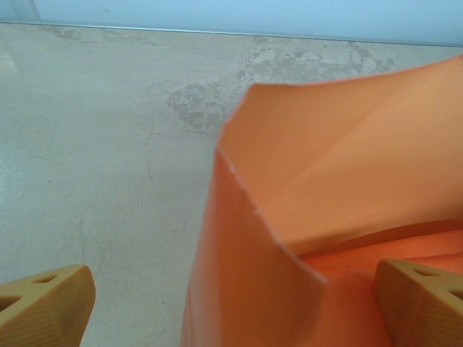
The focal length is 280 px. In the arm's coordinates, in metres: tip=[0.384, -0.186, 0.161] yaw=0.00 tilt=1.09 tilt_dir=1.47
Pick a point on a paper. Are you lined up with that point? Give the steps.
Paper: at (348, 165)
Where the gripper would land if lowered vertically: (194, 328)
Offset right in the picture: about 0.038 m
Offset up in the picture: about 0.034 m
Picture right, in the arm's axes = (cos(yaw), sin(yaw)) = (cos(0.00), sin(0.00)) = (1.000, 0.000)
Picture up, in the arm's axes = (-sin(yaw), cos(yaw)) = (0.000, 1.000)
Move = offset right * picture right + offset up * picture up = 0.038 * (1.000, 0.000) + 0.034 * (0.000, 1.000) = (0.038, 0.034) m
Goal = tip + move = (0.384, -0.186) + (0.038, 0.034) = (0.422, -0.152) m
Length of the move = sqrt(0.038^2 + 0.034^2) = 0.051 m
Lined up (within 0.02 m)? 0.051 >= 0.02, so no
